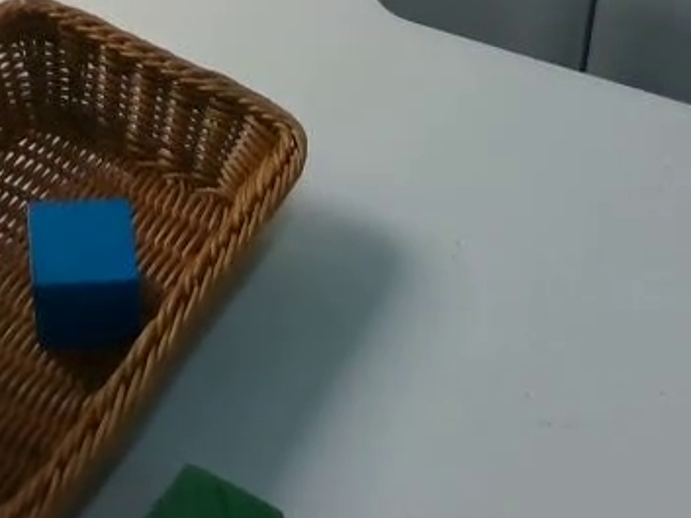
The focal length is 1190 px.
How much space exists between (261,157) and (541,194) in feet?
0.516

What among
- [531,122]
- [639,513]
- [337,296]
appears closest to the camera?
[639,513]

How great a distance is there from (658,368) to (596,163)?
14.5 cm

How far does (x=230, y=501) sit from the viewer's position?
480 millimetres

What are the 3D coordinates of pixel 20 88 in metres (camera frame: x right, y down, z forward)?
(-0.185, -0.097, 0.675)

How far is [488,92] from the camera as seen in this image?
72.8 centimetres

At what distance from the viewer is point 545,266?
633 millimetres

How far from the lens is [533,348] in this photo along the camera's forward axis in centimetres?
59.6

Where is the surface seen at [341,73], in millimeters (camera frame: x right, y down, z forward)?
(-3, -115, 743)

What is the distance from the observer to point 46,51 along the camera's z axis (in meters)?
0.665

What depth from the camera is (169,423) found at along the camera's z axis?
56.8 centimetres

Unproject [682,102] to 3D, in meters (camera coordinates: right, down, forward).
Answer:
(0.195, -0.091, 0.718)

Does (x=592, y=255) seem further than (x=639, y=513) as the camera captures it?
Yes

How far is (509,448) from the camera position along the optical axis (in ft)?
1.825

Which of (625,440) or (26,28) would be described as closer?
(625,440)

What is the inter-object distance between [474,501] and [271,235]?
19.4 centimetres

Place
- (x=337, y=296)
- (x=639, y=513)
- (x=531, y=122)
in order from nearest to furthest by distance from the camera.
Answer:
(x=639, y=513)
(x=337, y=296)
(x=531, y=122)

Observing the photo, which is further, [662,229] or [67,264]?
[662,229]

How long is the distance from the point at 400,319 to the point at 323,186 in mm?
106

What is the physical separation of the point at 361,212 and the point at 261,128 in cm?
7.8

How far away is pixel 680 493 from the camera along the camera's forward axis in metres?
0.540

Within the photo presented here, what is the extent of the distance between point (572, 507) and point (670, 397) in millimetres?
80

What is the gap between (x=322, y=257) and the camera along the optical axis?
2.098ft
